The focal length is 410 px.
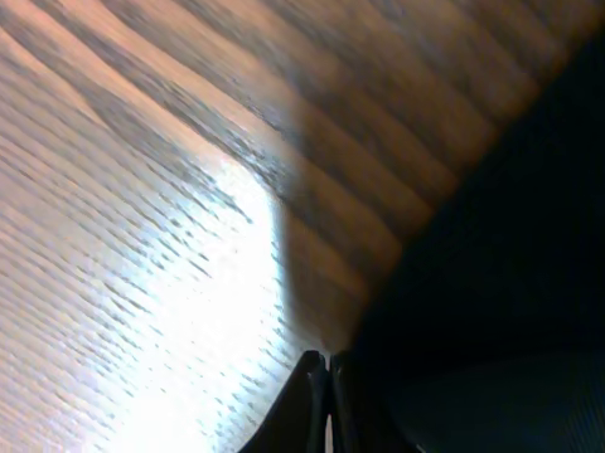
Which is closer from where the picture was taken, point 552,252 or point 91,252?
point 552,252

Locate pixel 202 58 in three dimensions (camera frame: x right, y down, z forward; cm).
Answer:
(-2.1, -3.5, 8.7)

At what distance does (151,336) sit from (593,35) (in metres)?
0.12

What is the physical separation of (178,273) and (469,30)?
0.279 ft

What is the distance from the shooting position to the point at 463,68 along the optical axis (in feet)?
0.26

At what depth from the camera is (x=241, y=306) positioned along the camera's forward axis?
0.10 meters

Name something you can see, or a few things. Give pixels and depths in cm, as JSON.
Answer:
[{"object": "dark fabric", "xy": [552, 252], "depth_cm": 8.5}]

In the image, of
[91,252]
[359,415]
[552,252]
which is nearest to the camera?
[359,415]

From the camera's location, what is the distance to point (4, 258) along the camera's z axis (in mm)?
109

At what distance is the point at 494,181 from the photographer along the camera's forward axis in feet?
0.27

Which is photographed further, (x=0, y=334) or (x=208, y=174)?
(x=0, y=334)

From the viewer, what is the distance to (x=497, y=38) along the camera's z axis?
0.256ft

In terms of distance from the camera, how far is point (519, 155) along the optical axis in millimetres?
81

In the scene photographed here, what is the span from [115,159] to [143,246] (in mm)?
22

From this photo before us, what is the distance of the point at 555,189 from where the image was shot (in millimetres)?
81

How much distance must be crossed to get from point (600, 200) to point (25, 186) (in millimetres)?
130

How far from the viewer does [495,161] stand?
82 millimetres

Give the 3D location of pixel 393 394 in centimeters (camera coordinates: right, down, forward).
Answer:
(2.3, 4.3, 10.2)
